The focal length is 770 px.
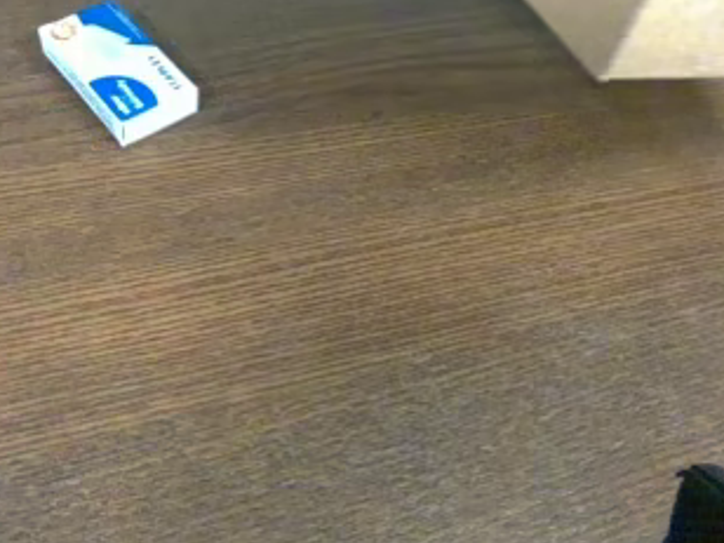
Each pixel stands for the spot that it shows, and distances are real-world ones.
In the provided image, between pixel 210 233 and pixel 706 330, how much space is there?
16.5 cm

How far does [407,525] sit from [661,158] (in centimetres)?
17.8

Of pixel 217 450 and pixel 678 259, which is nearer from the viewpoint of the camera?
pixel 217 450

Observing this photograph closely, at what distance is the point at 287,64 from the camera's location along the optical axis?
286 millimetres

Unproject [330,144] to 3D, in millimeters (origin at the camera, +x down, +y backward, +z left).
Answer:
(-45, -269, 12)

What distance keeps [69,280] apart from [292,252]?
0.068 meters

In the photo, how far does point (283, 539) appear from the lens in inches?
7.71

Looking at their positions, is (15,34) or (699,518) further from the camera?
(15,34)

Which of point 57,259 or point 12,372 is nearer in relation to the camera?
point 12,372

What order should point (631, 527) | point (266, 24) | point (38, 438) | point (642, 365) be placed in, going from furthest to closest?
point (266, 24) → point (642, 365) → point (631, 527) → point (38, 438)

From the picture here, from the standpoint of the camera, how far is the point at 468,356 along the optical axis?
23.6 centimetres

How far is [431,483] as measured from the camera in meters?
0.212

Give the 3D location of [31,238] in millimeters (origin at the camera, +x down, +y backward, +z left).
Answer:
(-10, -225, 100)

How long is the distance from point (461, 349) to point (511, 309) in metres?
0.024

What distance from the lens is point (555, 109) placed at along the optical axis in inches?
11.93

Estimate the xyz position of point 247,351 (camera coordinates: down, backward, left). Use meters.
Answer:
(0.023, -0.221, 0.033)

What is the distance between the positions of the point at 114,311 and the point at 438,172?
0.122 metres

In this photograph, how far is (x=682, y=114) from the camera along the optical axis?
0.316 metres

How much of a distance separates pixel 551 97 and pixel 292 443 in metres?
0.178

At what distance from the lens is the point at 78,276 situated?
0.726 ft

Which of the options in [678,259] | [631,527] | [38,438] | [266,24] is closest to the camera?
[38,438]

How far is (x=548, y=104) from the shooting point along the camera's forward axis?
30.3 centimetres

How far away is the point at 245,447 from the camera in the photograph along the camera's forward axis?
20.6cm
